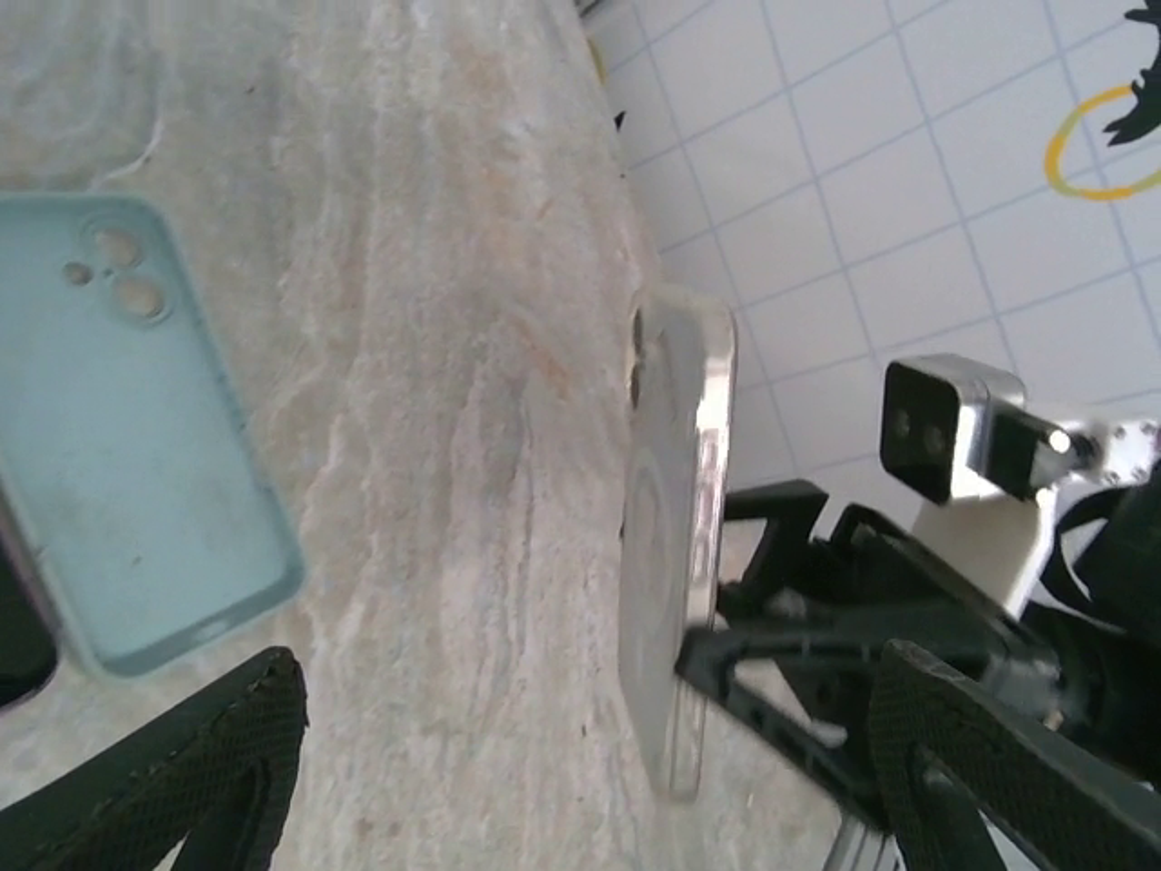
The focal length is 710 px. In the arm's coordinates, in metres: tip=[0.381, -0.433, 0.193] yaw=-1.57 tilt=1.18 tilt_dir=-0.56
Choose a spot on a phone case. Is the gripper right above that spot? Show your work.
Phone case: pixel (151, 521)
Where the gripper would land: (82, 721)
Error right in the image ≈ 0.004 m
Error up in the image ≈ 0.060 m
Image right, in the arm's axes = (cos(yaw), sin(yaw)) = (cos(-1.57), sin(-1.57)) = (0.001, -1.000)
Image up, in the arm's axes = (-sin(yaw), cos(yaw)) = (1.000, 0.001)
Move = error right × image right + error up × image up = 0.004 × (0.001, -1.000) + 0.060 × (1.000, 0.001) = (0.060, -0.004) m
Target = tip + move = (0.381, -0.433) + (0.060, -0.004) = (0.441, -0.437) m
Distance to move = √(0.060² + (-0.004)²) = 0.060 m
Lined up (within 0.02 m)? 0.060 ≥ 0.02, so no
